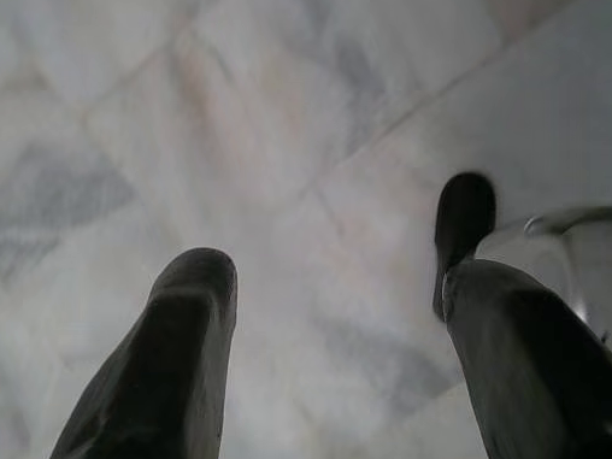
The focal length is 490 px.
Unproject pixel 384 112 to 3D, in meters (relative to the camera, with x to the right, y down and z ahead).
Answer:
(0.100, -0.147, 0.619)

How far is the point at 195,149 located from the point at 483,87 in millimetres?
375

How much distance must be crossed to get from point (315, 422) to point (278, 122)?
40.2 cm

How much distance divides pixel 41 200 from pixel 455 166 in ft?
1.845

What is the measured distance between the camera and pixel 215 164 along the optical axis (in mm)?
646

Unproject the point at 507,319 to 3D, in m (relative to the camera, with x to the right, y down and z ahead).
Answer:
(0.031, 0.014, 0.076)

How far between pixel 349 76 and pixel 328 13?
0.085 meters

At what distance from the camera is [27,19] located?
0.662m

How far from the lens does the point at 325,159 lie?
2.070 ft

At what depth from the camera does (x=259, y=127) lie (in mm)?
637

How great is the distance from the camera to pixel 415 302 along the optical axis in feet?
2.059

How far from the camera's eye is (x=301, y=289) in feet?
2.116

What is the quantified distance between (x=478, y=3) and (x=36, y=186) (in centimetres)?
63.4

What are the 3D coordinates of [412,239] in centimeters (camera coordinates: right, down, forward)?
(13.5, 1.3, 62.4)

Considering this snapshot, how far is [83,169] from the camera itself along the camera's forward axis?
0.665 meters

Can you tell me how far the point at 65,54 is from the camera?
0.657 metres

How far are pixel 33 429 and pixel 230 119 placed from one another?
539 mm

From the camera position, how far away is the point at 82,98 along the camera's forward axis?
657mm
